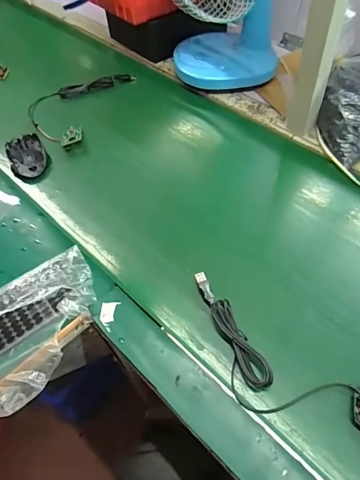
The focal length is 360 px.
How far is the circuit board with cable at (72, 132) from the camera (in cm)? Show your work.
Opposite edges: (34, 127), (135, 77)
True size ≈ 22.7 cm
Apparent size = √((135 - 34)² + (127 - 77)²) = 113 px
Depth = focal length · true size / apparent size = 360 · 22.7 / 113 = 72.3 cm
